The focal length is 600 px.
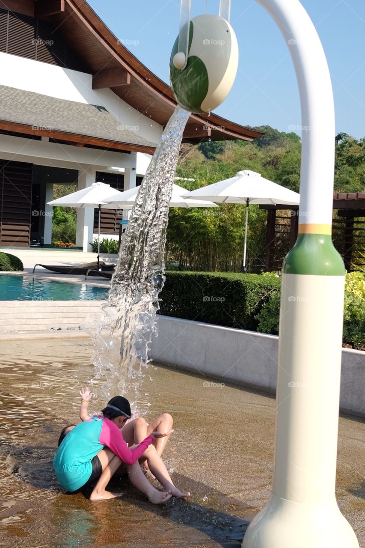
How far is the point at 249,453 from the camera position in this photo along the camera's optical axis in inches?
215

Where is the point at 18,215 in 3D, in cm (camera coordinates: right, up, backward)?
(-641, 229, -2330)

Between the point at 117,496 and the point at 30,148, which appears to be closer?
the point at 117,496

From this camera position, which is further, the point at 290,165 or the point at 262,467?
the point at 290,165

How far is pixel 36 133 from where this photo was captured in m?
18.9

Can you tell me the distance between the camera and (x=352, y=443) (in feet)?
19.6

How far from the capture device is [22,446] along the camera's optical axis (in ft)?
17.2

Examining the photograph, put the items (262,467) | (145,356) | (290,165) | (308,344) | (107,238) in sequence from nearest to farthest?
1. (308,344)
2. (262,467)
3. (145,356)
4. (107,238)
5. (290,165)

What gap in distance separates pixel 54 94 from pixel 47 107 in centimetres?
190

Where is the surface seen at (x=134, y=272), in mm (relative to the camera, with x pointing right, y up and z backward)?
(-612, 19, -7602)

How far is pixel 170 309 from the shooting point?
9.95 metres

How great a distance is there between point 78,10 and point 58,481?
20.5m

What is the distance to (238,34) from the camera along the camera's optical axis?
3.81 m

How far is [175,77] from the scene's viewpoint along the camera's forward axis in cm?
377

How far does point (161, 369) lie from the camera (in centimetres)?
902

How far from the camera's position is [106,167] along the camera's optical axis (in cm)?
2367

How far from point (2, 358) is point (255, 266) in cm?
1121

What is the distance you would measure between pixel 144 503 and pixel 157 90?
20.9 metres

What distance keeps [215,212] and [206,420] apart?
551 inches

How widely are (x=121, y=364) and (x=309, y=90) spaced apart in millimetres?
4670

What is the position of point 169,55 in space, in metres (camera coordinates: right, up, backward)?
(-0.08, 1.41, -3.83)

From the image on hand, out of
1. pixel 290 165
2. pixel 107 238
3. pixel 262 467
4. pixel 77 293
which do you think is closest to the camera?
pixel 262 467

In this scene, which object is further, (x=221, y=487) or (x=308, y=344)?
(x=221, y=487)
